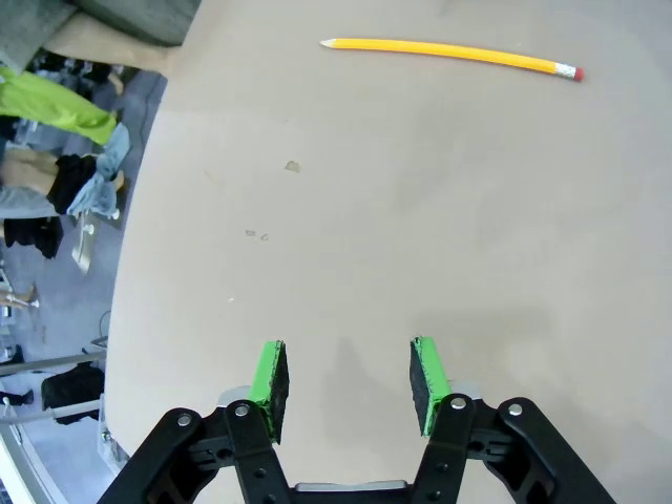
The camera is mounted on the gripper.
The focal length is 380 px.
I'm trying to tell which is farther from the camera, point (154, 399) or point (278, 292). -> point (154, 399)
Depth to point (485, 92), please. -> 0.20 metres
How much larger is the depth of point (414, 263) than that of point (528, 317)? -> 0.03 metres
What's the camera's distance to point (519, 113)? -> 0.19 metres
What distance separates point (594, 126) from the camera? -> 0.17 metres
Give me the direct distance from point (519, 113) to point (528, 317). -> 0.12 metres
